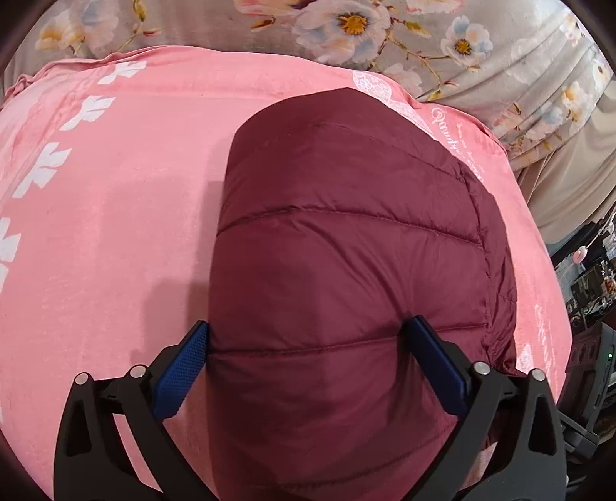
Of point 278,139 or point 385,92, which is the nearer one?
point 278,139

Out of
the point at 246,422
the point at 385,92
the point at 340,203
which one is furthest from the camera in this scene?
the point at 385,92

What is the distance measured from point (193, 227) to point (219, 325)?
0.377 feet

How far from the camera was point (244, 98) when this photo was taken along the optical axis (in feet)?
1.084

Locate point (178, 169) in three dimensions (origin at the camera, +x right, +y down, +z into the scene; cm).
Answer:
(-13.7, -8.5, 21.5)

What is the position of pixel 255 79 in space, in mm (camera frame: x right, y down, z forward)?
(-97, -316, 350)

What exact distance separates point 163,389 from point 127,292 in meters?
0.121

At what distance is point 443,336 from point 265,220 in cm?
11.3

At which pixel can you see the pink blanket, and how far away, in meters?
[116,231], 0.161 meters

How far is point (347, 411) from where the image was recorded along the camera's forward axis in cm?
8.0

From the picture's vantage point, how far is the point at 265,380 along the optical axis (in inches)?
3.26

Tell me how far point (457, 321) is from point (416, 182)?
88mm

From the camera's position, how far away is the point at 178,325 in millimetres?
144

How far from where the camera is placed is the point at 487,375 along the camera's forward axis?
5.7cm

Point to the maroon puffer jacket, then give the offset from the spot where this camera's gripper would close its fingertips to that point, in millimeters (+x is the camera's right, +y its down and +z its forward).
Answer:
(347,269), offset (17, -26, -31)

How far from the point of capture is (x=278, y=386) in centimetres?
8.2

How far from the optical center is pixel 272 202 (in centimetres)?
10.9

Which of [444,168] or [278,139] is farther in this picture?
[444,168]

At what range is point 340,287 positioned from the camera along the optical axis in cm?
9.7
